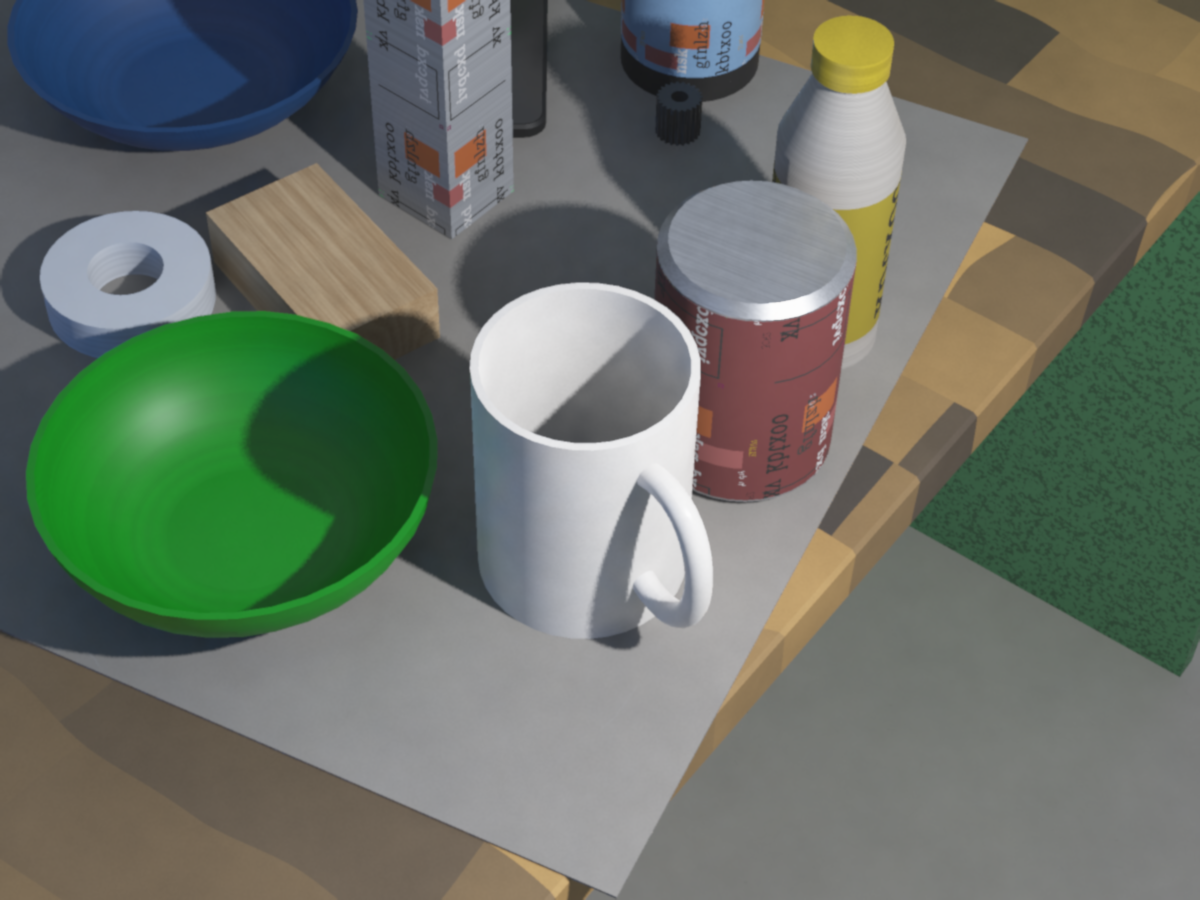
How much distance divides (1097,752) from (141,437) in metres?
0.992

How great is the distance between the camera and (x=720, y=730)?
830 mm

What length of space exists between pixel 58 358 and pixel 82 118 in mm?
111

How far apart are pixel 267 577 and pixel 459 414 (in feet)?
0.369

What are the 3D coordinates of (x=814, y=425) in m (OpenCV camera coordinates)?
(0.083, -0.009, 0.856)

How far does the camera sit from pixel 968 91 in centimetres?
105.0

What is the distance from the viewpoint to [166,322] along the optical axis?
3.009 feet

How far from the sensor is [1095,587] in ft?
5.608

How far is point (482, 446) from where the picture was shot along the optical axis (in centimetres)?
78.5

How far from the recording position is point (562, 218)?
98.6 cm

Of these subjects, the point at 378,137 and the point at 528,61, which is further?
the point at 528,61

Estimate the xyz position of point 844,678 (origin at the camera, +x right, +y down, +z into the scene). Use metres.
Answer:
(0.188, 0.176, 1.707)

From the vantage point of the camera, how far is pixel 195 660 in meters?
0.825

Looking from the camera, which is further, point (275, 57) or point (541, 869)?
point (275, 57)

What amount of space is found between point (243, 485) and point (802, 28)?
1.257 ft

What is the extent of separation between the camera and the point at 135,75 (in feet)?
3.413

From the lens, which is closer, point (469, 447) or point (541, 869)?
point (541, 869)
